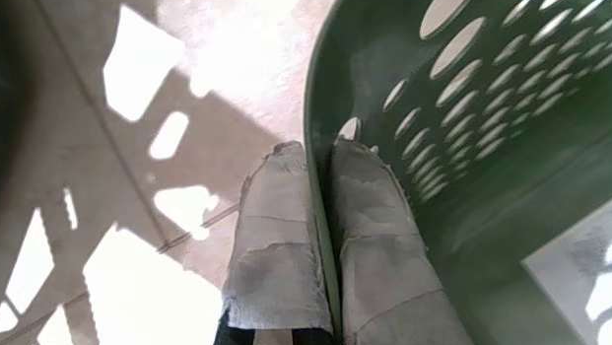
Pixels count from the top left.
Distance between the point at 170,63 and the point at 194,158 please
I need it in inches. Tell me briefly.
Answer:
Straight-line distance, the point at 170,63 to the point at 194,158: 2.7 in.
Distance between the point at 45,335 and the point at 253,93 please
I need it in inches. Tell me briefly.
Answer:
Straight-line distance, the point at 45,335 to the point at 253,93: 9.3 in.
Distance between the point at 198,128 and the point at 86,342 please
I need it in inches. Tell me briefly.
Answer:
Straight-line distance, the point at 198,128 to the point at 86,342: 7.0 in.
